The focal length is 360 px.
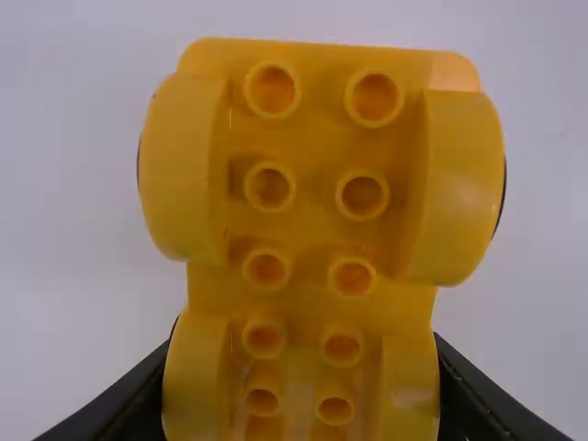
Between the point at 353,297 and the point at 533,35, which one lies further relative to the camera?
the point at 533,35

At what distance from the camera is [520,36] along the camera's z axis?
0.141 meters

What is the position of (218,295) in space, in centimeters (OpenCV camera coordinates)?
(-1.8, 1.5, 7.7)

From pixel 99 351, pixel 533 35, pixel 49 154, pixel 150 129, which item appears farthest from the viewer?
pixel 99 351

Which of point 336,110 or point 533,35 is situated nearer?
point 336,110

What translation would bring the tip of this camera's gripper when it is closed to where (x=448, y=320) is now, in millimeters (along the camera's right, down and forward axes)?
(71, 12, 79)

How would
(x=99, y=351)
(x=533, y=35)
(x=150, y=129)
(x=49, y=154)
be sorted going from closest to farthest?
(x=150, y=129), (x=533, y=35), (x=49, y=154), (x=99, y=351)

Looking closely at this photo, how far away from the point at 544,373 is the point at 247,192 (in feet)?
0.627

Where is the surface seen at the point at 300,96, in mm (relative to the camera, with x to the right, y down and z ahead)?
(0, -22, 62)

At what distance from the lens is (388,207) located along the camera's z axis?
0.069 meters

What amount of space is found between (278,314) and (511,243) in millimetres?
132

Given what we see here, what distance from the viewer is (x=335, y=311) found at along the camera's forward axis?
76 millimetres

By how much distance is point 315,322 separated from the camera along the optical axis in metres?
0.077

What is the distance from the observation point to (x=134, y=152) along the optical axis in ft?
0.530

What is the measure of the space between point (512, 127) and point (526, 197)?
0.032m

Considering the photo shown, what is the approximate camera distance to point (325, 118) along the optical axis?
6.6 centimetres

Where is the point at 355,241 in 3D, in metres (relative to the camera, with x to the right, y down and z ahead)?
(0.011, 0.003, 0.072)

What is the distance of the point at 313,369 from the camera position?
80 millimetres

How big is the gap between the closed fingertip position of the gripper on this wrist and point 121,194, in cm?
12.1

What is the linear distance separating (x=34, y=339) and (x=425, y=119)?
8.84 inches

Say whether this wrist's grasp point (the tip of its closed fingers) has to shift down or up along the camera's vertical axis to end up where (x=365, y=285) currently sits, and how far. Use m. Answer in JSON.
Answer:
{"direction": "up", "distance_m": 0.022}

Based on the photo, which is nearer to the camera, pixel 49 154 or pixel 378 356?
pixel 378 356

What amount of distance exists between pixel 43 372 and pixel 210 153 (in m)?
0.208

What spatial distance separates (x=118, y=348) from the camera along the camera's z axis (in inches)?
7.44

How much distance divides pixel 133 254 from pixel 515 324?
0.189 metres

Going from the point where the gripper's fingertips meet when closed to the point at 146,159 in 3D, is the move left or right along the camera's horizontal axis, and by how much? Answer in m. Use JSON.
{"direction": "left", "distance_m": 0.026}

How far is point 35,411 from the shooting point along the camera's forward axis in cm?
20.3
